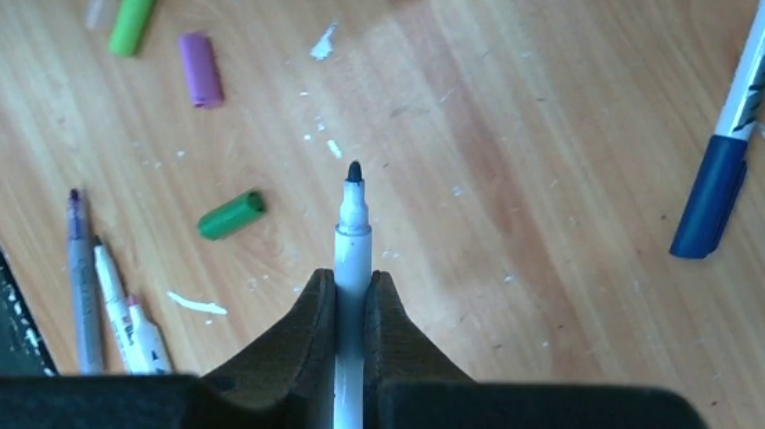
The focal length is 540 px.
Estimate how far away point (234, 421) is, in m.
0.043
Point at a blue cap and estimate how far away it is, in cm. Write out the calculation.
Location: (719, 177)
Edge pixels: (691, 257), (734, 139)
Size in the image = √((734 − 691)² + (257 − 139)²) = 126 px
Actual size ≈ 4.0 cm
Distance from the camera = focal length × actual size ÷ size in the image = 540 × 4.0 ÷ 126 = 17.1 cm
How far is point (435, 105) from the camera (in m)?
0.210
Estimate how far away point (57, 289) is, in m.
0.293
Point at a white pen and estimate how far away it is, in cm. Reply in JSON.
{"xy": [352, 234], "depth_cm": 12.4}
